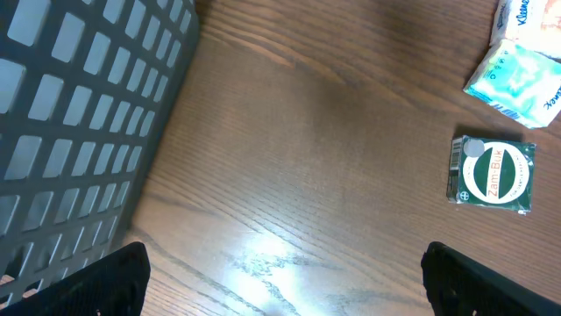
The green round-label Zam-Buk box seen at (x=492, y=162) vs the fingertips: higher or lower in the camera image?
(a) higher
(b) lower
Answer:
a
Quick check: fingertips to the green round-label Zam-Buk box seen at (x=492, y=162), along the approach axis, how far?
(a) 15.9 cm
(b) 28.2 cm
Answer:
a
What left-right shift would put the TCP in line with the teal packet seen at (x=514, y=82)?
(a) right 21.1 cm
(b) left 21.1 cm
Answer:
a
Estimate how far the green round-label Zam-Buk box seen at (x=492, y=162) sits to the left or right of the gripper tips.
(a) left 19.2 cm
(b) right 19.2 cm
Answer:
b
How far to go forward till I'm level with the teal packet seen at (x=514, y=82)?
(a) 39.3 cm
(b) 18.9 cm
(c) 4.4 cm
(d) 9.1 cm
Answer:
b
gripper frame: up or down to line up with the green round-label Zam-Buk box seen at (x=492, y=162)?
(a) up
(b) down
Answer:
b
